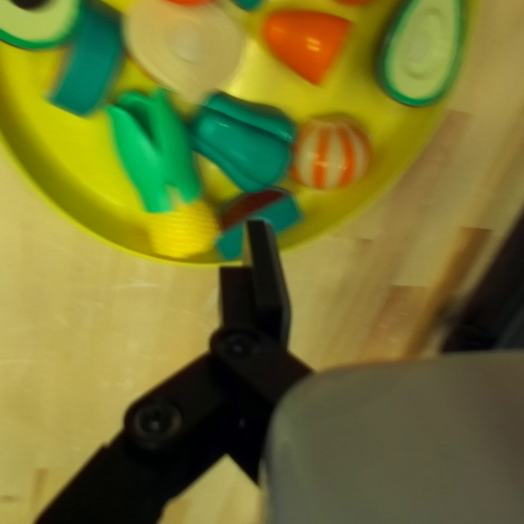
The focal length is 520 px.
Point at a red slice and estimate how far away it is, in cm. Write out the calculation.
Location: (304, 34)
Opposite edges: (267, 17), (337, 55)
Span in the image = √((337 − 267)² + (55 − 17)²) = 80 px
Physical span ≈ 3.9 cm
Distance = focal length × physical span / span in the image = 520 × 3.9 / 80 = 25.4 cm
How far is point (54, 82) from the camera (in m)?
0.227
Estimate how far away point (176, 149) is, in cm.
25.6
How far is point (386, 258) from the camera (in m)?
0.383
